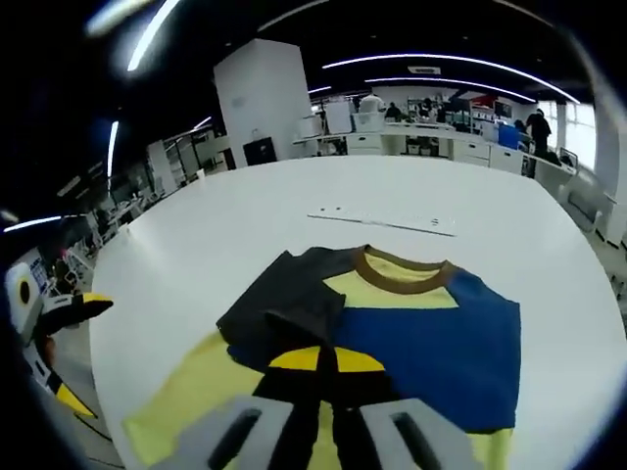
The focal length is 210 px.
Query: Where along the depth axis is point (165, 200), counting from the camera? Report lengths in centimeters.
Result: 119.0 centimeters.
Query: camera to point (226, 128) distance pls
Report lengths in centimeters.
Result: 246.2 centimeters.
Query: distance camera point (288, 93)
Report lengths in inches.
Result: 91.1 inches.
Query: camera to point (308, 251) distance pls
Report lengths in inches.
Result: 12.4 inches.
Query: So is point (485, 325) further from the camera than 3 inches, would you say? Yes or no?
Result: Yes.
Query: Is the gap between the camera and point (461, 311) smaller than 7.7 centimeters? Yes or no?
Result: No.
